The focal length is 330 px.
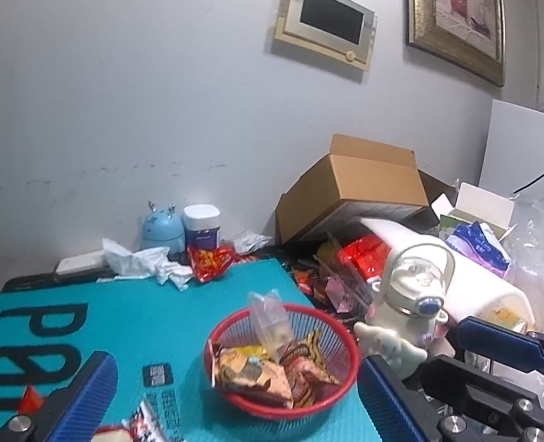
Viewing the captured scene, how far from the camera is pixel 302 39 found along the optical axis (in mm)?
595

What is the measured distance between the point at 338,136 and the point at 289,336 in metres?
0.352

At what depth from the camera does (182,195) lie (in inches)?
25.37

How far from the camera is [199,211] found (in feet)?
2.078

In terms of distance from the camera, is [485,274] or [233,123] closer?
[485,274]

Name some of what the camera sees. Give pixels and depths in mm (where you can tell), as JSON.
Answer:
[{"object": "clear bag", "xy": [269, 318]}, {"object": "red mesh basket", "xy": [335, 398]}, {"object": "red wrapper", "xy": [212, 263], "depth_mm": 579}]

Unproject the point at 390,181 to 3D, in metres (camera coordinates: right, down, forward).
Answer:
(0.225, -0.078, 0.592)

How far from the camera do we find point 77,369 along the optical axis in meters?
0.344

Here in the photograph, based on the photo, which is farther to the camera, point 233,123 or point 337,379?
point 233,123

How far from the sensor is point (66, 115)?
19.45 inches

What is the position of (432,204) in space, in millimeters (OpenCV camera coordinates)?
(328, -42, 613)

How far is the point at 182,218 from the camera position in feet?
2.075

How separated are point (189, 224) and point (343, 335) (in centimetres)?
36.6

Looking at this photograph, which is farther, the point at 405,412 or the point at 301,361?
the point at 301,361

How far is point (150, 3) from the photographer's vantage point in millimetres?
479

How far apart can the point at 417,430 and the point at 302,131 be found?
26.78 inches

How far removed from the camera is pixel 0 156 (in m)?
0.455

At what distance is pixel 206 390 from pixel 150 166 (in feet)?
1.399
